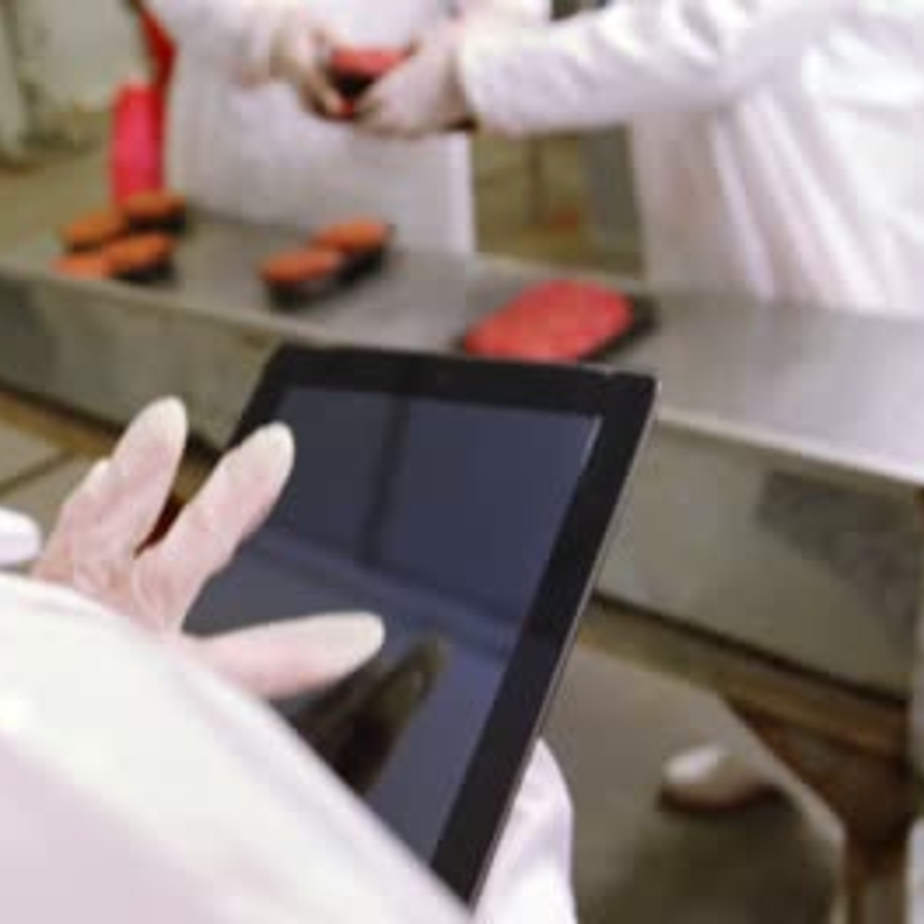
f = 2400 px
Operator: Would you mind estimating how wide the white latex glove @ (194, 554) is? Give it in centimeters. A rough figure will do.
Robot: Probably around 9 cm.
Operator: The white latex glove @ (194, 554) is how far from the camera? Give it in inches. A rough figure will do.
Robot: Close to 36 in.
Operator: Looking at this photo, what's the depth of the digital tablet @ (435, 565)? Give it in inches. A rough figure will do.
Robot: Close to 37 in.
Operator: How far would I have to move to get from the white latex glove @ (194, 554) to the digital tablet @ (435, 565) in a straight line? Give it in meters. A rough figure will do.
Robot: They're about 0.10 m apart.
